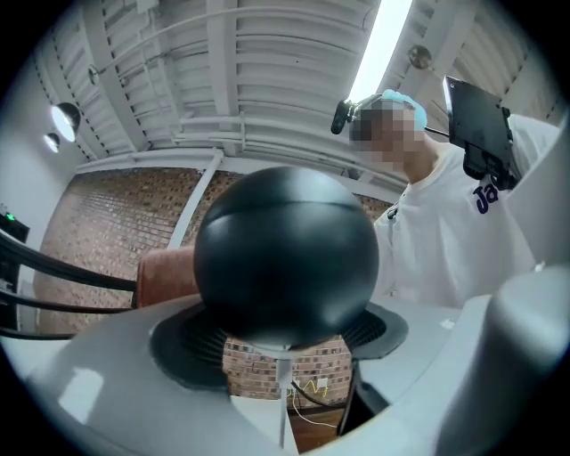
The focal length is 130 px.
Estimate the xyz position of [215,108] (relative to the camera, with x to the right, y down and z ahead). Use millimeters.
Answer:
(-864, -1465, 1248)

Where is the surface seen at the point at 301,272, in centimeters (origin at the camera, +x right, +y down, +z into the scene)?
(0.9, 2.4, 6.6)

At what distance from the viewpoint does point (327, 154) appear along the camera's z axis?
1503mm

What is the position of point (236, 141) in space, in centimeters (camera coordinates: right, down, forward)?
(-54.0, -95.1, 132.5)

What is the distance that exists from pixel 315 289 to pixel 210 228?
0.226 ft

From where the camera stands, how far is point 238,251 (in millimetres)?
67

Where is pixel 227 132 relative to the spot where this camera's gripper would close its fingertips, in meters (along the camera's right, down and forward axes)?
(-0.647, -1.102, 1.160)

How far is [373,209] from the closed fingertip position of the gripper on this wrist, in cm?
185.4

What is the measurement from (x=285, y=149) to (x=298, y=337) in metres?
1.637

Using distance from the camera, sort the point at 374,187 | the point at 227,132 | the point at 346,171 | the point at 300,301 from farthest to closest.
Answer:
the point at 346,171
the point at 374,187
the point at 227,132
the point at 300,301

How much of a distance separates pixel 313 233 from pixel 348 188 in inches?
72.17

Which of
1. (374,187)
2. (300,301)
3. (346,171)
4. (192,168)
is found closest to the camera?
(300,301)

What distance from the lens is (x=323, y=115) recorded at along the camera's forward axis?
129.4cm

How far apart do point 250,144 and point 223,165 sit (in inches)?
17.30

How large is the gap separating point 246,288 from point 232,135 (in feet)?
5.506

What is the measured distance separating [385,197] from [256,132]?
6.650 ft

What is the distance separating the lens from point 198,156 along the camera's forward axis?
1.523m

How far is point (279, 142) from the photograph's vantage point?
1.325 metres

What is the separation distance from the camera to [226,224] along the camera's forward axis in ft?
0.232

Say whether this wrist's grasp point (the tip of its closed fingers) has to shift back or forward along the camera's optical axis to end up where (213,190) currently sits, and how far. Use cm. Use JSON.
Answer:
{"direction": "forward", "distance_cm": 125.3}

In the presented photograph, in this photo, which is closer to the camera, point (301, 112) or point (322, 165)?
point (301, 112)

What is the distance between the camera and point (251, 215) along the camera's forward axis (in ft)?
0.228

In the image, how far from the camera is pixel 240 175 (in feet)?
4.900

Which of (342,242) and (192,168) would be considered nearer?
(342,242)

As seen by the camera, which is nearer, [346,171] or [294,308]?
[294,308]

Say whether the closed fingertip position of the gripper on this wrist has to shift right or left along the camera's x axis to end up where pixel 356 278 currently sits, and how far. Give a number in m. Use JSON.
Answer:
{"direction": "right", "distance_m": 0.033}

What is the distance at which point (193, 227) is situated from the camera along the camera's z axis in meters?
1.156
